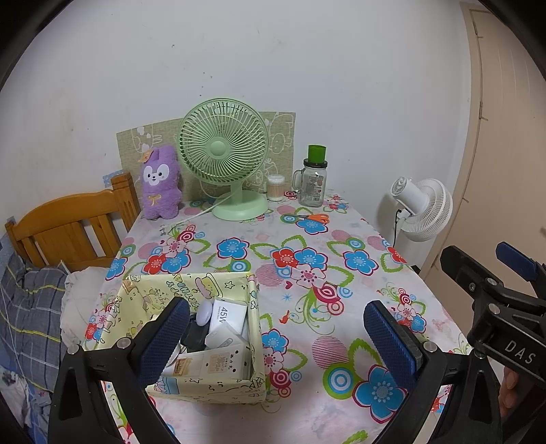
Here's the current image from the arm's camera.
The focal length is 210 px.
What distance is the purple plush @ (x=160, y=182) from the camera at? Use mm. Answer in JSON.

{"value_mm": 527}

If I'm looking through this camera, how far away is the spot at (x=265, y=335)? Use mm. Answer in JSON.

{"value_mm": 299}

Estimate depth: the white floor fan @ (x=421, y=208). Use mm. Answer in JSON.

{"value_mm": 692}

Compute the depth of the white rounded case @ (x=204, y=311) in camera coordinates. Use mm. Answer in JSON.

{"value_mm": 261}

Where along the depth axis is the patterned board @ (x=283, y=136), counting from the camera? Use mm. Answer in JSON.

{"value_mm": 633}

